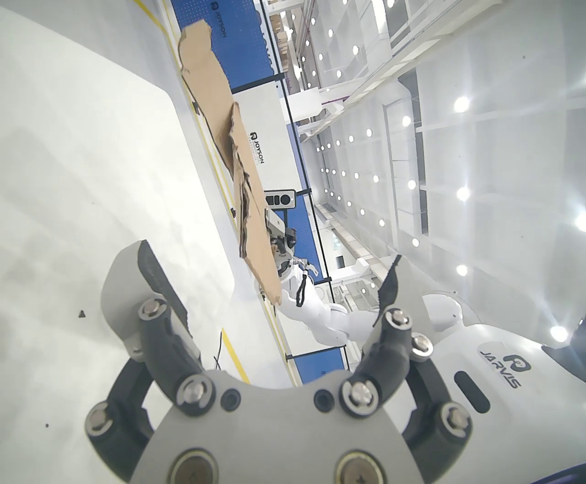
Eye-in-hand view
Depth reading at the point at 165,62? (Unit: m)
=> Approx. 2.13 metres.
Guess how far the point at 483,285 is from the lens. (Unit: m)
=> Approx. 3.93 metres.
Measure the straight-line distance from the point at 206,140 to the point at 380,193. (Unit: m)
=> Approx. 5.02 metres.
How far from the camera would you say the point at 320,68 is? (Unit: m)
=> Approx. 5.94 metres.
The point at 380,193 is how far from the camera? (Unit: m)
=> Approx. 6.13 metres.
